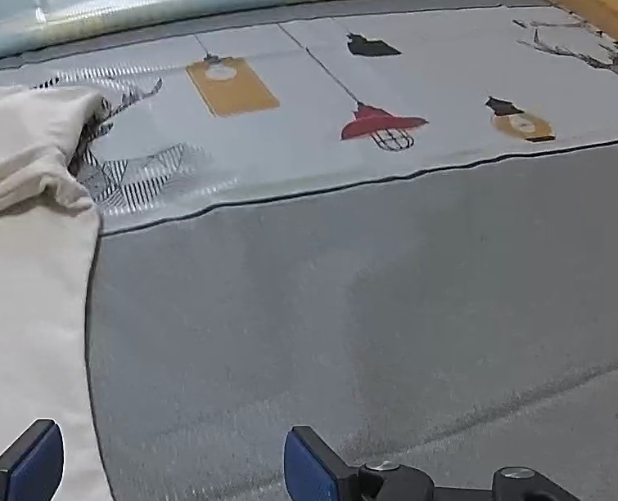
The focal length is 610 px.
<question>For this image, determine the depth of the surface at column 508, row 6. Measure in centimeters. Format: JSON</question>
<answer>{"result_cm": 76}</answer>
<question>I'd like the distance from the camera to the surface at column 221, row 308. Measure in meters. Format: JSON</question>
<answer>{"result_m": 0.33}</answer>
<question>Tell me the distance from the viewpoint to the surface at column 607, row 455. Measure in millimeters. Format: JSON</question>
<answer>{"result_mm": 273}</answer>
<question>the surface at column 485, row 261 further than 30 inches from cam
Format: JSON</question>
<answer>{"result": false}</answer>
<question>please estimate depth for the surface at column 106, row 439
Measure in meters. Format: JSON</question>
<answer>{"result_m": 0.26}</answer>
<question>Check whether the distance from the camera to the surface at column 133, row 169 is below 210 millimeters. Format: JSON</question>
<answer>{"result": false}</answer>
